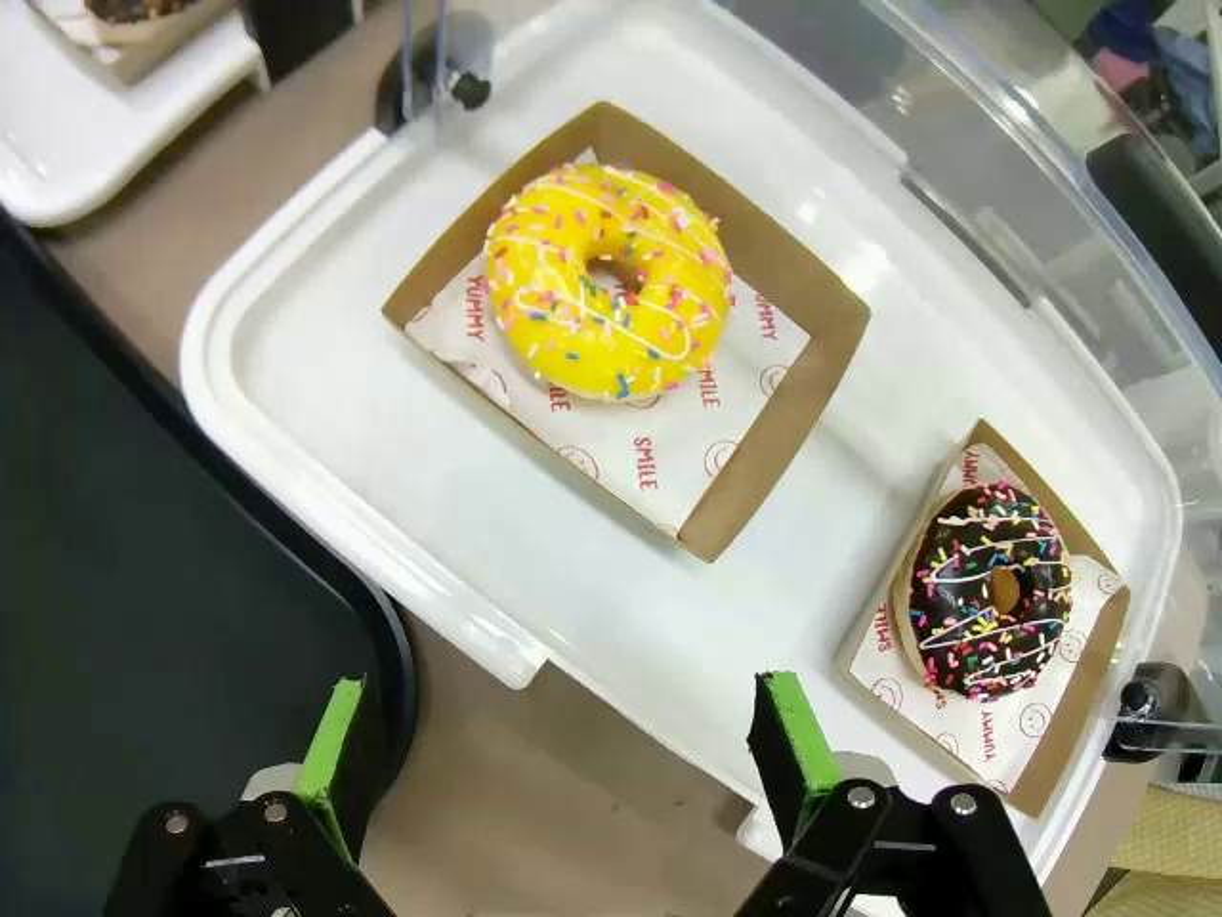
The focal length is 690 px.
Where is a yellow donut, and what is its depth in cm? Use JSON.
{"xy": [625, 344], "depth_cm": 23.1}
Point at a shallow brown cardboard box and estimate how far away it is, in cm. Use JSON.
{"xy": [770, 258], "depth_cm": 26.9}
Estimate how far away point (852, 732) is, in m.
0.264
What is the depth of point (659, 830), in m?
0.246
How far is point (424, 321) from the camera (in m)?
0.239
